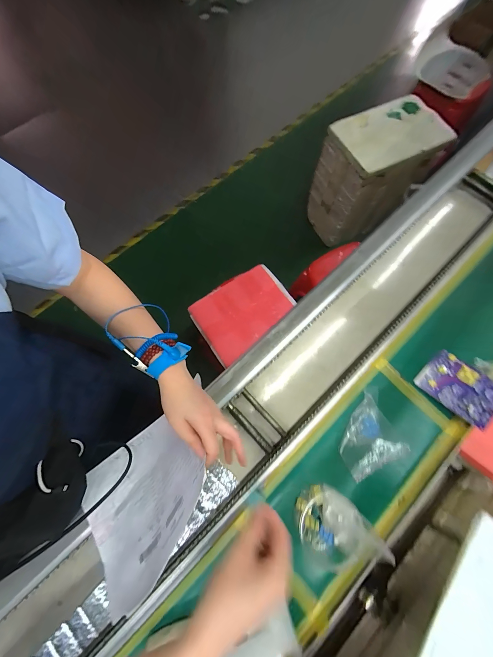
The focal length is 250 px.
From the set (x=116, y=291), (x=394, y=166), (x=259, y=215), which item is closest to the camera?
(x=116, y=291)

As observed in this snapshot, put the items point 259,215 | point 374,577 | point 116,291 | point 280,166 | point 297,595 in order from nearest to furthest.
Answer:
1. point 116,291
2. point 297,595
3. point 374,577
4. point 280,166
5. point 259,215

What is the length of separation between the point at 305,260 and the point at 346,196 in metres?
0.592

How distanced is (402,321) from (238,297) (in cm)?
48.8

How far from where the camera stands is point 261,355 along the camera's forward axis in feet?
1.661

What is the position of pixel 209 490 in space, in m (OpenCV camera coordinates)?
(-0.077, 0.339, 0.533)

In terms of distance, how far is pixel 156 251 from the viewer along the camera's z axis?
2232 millimetres

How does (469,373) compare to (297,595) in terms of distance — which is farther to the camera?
(469,373)

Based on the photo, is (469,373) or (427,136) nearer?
(469,373)

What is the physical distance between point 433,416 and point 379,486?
6.50 inches

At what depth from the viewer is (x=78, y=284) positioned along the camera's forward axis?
0.335 meters

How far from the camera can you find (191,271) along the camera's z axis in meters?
2.253

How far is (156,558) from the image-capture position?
0.335 meters

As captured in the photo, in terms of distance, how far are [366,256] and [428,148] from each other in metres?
0.835

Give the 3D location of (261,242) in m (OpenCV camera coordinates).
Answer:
(0.119, -0.676, 1.991)

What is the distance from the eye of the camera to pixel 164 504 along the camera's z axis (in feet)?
1.231

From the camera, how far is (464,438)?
1.481ft

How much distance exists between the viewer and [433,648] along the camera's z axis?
0.301 meters

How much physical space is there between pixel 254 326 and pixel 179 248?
161.8 cm

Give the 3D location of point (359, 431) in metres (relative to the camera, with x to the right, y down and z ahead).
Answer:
(0.205, 0.188, 0.463)

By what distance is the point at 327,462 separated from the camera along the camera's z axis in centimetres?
45.1

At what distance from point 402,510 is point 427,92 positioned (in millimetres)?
1612

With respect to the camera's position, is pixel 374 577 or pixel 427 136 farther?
pixel 427 136
